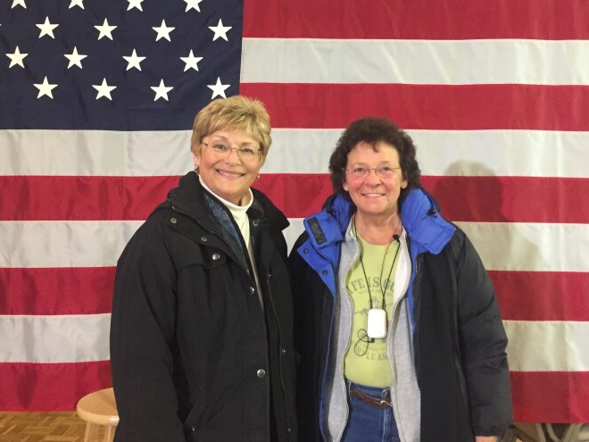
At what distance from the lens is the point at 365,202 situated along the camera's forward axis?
1.68 meters

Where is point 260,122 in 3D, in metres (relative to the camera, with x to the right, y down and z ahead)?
(-0.10, -0.28, 1.57)

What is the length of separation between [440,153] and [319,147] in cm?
57

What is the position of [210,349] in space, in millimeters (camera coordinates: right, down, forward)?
(-223, 340, 1435)

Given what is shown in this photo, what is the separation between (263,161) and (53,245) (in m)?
1.45

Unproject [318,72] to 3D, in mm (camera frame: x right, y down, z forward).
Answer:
(112, -701, 2559)

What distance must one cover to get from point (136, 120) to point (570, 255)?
2.14 meters

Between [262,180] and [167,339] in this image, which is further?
[262,180]

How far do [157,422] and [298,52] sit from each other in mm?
1811

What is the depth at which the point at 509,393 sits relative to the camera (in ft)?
5.64

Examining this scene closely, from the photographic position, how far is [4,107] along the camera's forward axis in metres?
2.59

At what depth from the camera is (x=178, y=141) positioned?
258cm

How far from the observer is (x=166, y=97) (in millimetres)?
2569

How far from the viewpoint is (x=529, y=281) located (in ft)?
8.28

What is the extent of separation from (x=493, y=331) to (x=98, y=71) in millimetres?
2080

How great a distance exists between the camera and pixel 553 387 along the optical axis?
2.53 meters

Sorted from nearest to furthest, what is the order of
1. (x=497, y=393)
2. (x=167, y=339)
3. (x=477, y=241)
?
(x=167, y=339), (x=497, y=393), (x=477, y=241)

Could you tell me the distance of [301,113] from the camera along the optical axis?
8.41 feet

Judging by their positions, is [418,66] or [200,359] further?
[418,66]

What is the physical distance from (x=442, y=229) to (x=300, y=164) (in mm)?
1046

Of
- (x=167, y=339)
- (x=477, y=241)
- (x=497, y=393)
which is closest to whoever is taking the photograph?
(x=167, y=339)

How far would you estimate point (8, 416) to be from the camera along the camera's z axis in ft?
11.1

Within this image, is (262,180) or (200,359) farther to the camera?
(262,180)
